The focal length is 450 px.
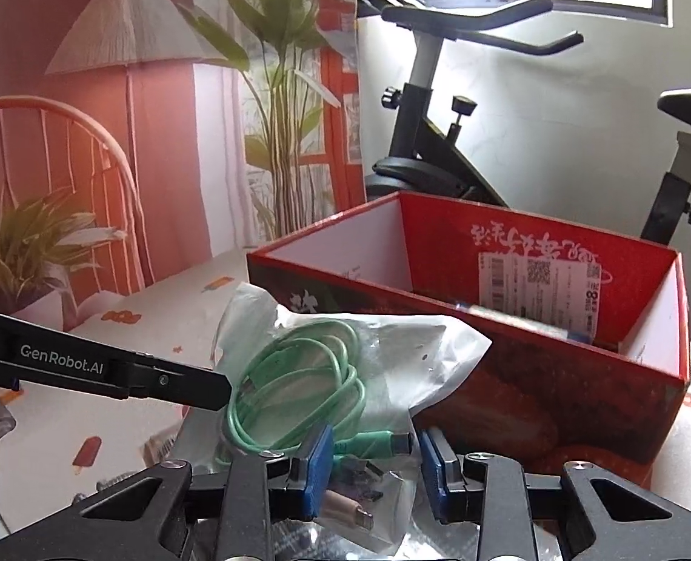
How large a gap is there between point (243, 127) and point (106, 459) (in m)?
0.550

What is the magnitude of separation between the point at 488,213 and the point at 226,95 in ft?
1.486

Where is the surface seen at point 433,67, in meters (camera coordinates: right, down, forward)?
(0.184, -0.476, 0.912)

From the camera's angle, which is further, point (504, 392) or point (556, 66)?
point (556, 66)

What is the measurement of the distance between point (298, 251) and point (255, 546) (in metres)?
0.325

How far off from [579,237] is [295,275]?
0.268m

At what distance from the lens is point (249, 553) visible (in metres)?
0.063

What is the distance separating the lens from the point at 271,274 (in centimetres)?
33.0

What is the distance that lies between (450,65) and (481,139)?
233 millimetres

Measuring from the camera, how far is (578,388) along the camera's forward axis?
20.7 centimetres

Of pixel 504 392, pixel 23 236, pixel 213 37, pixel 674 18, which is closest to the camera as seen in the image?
pixel 504 392

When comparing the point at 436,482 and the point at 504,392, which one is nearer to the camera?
the point at 436,482

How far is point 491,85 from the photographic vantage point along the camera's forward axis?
3.604 feet

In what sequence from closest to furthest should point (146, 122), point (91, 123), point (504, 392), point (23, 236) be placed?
1. point (504, 392)
2. point (23, 236)
3. point (91, 123)
4. point (146, 122)

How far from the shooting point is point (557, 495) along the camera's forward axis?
85 millimetres

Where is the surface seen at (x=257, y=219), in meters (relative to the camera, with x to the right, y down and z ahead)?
(-0.153, -0.107, 0.772)

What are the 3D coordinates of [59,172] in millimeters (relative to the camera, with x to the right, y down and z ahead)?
(-352, -141, 465)

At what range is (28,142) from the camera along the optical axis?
1.379 feet

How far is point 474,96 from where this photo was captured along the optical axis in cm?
113.7

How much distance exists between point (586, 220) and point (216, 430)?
1.136m

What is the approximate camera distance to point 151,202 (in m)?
0.594

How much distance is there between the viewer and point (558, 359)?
21.0cm

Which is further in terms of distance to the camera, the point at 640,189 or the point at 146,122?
the point at 640,189
